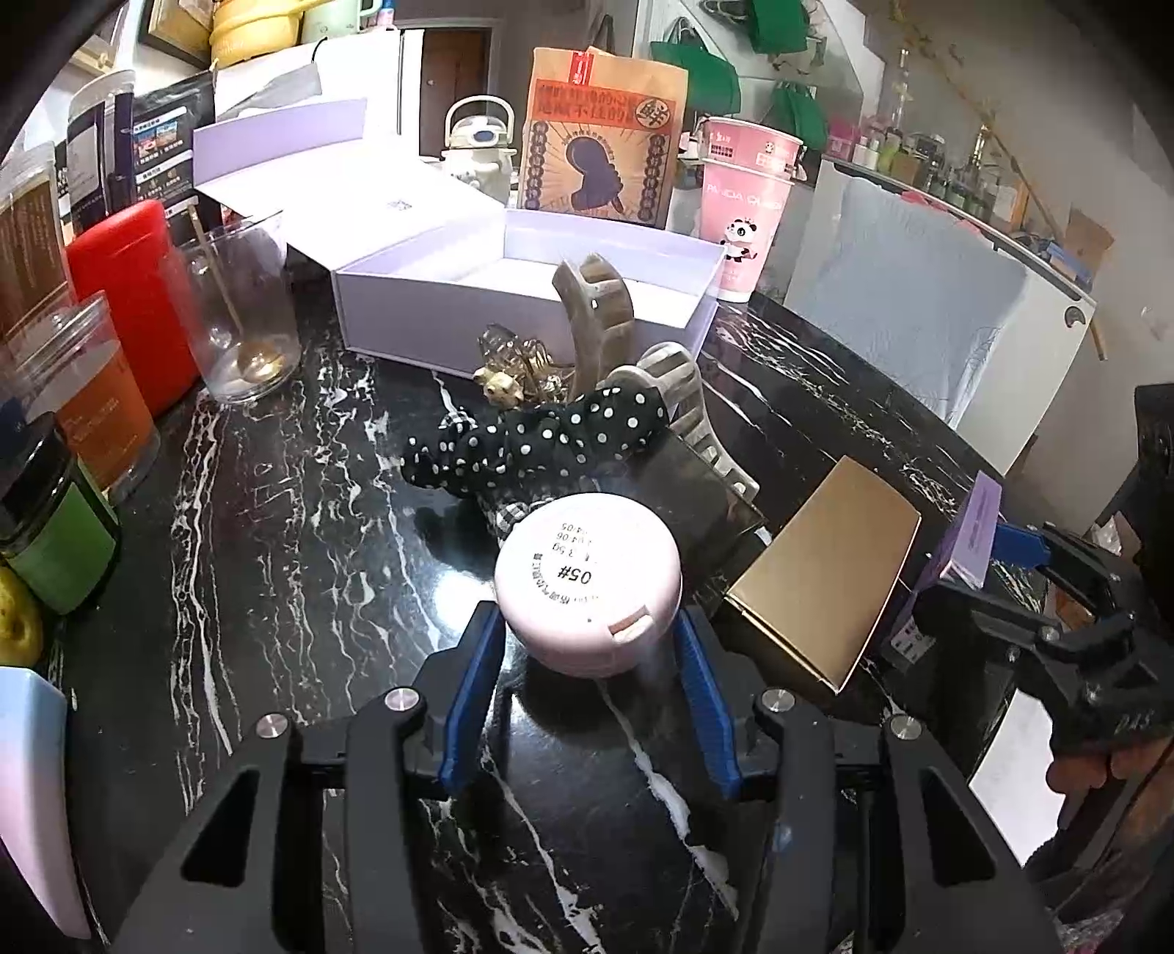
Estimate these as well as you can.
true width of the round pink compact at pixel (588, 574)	4.9 cm
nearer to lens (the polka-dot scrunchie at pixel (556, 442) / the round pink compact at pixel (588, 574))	The round pink compact
